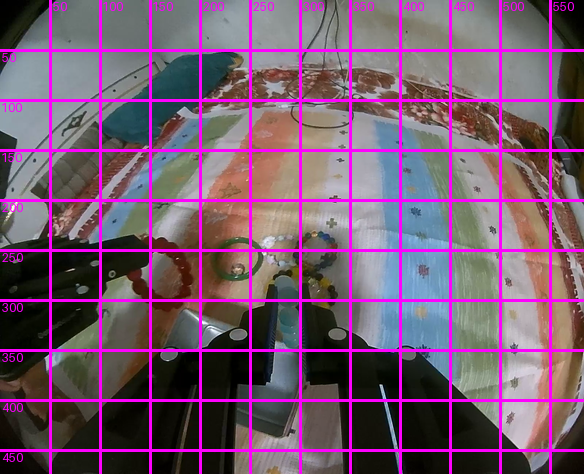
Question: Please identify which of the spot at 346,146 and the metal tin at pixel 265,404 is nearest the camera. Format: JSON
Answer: {"value": "metal tin at pixel 265,404"}

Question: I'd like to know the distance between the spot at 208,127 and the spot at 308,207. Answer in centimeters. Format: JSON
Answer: {"value_cm": 45.3}

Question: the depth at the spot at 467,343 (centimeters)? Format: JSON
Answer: {"value_cm": 20.6}

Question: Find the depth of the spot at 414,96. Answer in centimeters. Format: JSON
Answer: {"value_cm": 58.8}

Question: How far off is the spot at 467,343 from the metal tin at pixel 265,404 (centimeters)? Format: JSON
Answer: {"value_cm": 26.6}

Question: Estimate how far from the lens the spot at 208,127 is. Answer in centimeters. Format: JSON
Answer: {"value_cm": 58.0}

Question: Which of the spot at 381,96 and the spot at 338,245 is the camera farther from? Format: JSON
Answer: {"value": "spot at 381,96"}

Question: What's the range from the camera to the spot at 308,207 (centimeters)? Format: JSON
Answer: {"value_cm": 35.9}

